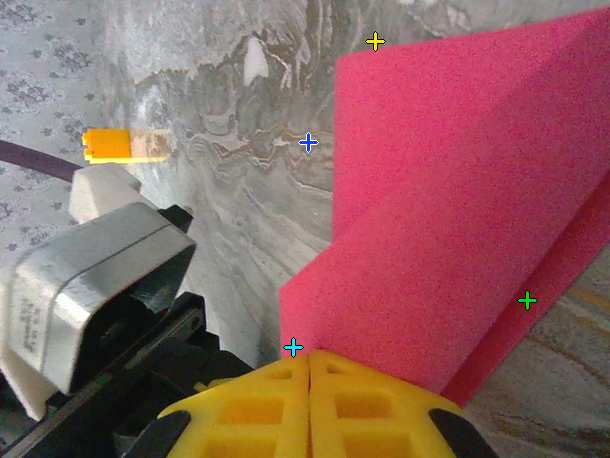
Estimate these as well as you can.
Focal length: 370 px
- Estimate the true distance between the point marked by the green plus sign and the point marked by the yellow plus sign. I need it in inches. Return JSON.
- {"estimate_in": 2.8}
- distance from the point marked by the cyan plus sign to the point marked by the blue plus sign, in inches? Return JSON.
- {"estimate_in": 2.6}
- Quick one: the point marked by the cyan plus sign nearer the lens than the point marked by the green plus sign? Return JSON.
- {"estimate": false}
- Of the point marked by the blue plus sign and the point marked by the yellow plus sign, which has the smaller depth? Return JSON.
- {"estimate": "point marked by the yellow plus sign"}
